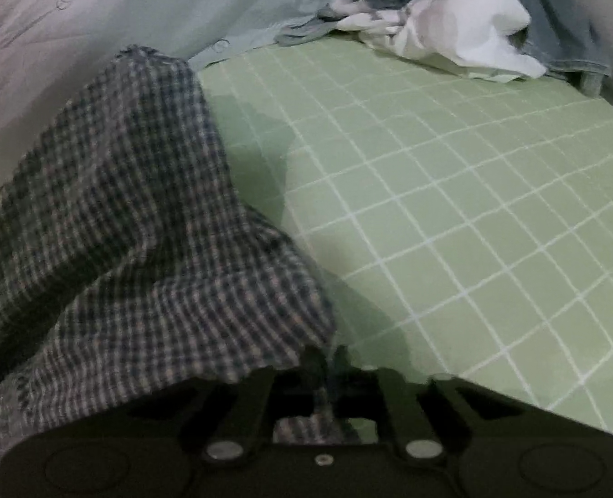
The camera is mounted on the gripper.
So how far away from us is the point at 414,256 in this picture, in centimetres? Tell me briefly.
The estimated depth of the point at 414,256 from the camera is 22 centimetres.
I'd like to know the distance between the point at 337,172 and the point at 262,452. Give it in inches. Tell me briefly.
Taking depth into account, the point at 337,172 and the point at 262,452 are 10 inches apart.
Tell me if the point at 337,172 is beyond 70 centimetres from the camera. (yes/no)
no
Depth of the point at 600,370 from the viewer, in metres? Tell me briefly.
The z-distance from the camera to the point at 600,370 is 0.15 metres.
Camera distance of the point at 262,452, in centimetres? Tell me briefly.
Relative to the camera, the point at 262,452 sits at a depth of 5 centimetres.
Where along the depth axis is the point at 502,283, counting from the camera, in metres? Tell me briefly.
From the lens, the point at 502,283 is about 0.20 metres away.
